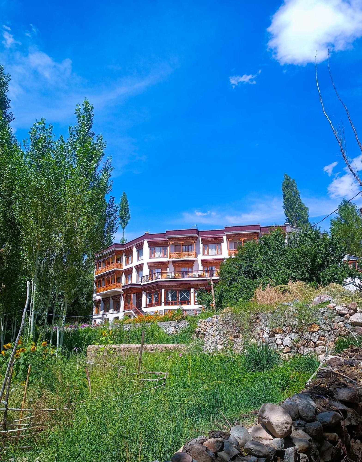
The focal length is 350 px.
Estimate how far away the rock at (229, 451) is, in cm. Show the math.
Edges: (224, 441), (239, 453)
Actual size ~ 17.0 cm
Size in the image = sqrt((239 - 224)**2 + (453 - 441)**2) = 19 px
Depth = focal length * actual size / size in the image = 350 * 17.0 / 19 = 313.2 cm
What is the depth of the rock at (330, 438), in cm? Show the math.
Edges: (323, 437), (339, 437)
Actual size ~ 17.7 cm
Size in the image = 339 - 323 = 16 px
Depth = focal length * actual size / size in the image = 350 * 17.7 / 16 = 387.2 cm
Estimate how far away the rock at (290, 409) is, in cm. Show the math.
Edges: (283, 401), (298, 418)
Actual size ~ 25.0 cm
Size in the image = sqrt((298 - 283)**2 + (418 - 401)**2) = 23 px
Depth = focal length * actual size / size in the image = 350 * 25.0 / 23 = 380.4 cm
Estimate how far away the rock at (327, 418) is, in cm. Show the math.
Edges: (316, 418), (342, 417)
Actual size ~ 30.5 cm
Size in the image = sqrt((342 - 316)**2 + (418 - 417)**2) = 26 px
Depth = focal length * actual size / size in the image = 350 * 30.5 / 26 = 410.6 cm
